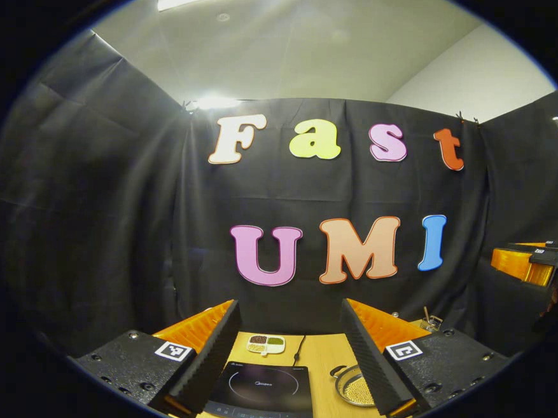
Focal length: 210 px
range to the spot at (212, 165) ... 90.4 centimetres
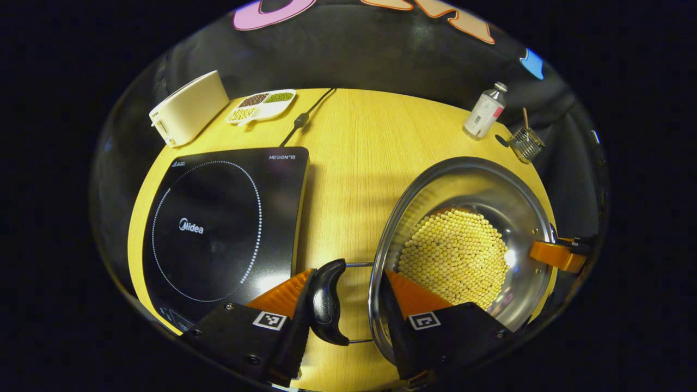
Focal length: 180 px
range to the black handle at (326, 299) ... 9.6 centimetres
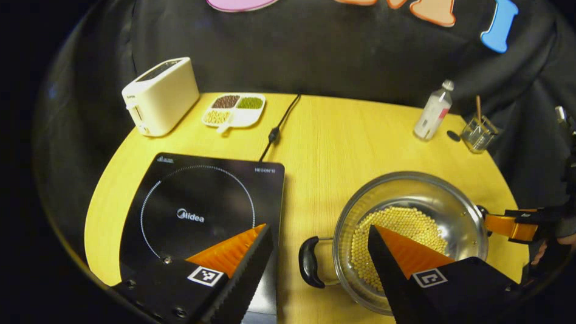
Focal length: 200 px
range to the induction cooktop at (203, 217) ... 25.3 centimetres
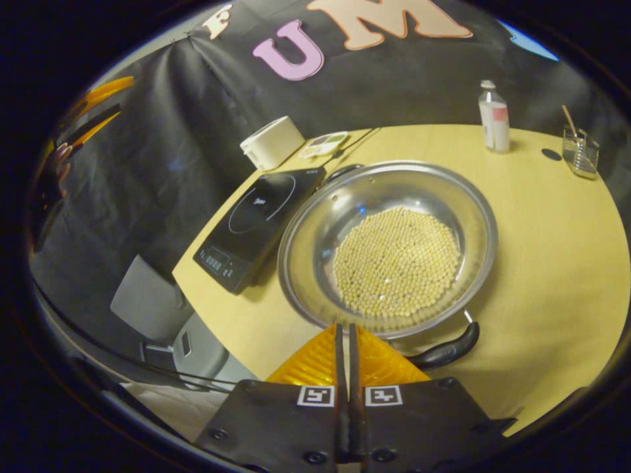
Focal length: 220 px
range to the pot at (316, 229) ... 30.9 centimetres
